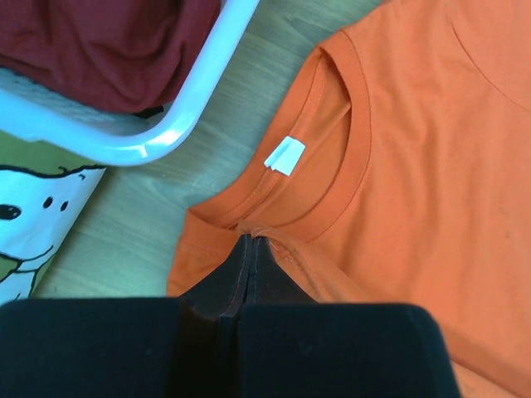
Output the position of the small white rectangular label relative to the camera: x, y, z in centimeters, axes x forward, y left, z up.
(23.7, -1.1, 3.0)
